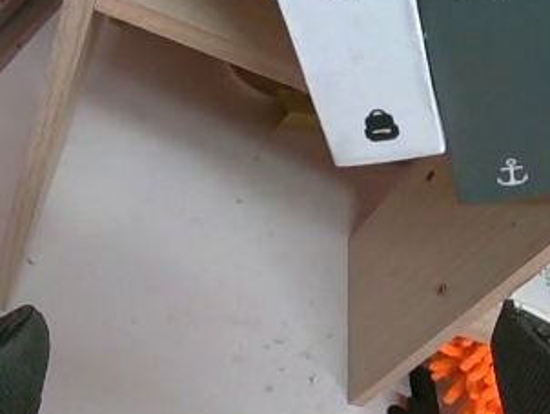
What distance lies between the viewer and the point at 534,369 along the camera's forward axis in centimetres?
12.4

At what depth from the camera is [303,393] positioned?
49.2 centimetres

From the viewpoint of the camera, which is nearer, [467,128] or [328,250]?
[467,128]

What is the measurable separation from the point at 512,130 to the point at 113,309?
0.310 metres

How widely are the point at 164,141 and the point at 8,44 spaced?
17.7cm

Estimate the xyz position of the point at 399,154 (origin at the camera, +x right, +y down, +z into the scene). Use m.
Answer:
(0.043, -0.018, 0.246)

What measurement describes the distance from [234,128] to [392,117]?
0.395 meters

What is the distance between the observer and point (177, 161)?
1.875 ft

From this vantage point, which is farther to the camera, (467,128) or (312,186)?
(312,186)

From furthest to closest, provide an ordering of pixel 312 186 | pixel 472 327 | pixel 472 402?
pixel 312 186 > pixel 472 402 > pixel 472 327

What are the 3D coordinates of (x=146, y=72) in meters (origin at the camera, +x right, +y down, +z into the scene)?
(-0.110, -0.115, 0.617)

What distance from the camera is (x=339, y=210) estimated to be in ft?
2.018

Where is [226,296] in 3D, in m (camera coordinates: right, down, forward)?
(-0.035, 0.064, 0.514)

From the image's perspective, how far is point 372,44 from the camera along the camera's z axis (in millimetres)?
214

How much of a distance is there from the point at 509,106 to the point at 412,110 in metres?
0.031

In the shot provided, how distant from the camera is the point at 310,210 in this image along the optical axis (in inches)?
23.64

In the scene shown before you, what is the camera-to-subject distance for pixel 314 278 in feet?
1.832

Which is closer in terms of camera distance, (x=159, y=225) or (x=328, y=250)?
(x=159, y=225)

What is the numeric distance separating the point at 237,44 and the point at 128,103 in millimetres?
329

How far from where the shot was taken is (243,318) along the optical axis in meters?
0.508

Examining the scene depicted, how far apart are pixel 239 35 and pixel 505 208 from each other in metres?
0.200

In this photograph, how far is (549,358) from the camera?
117 millimetres

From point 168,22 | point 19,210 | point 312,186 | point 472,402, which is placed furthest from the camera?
point 312,186
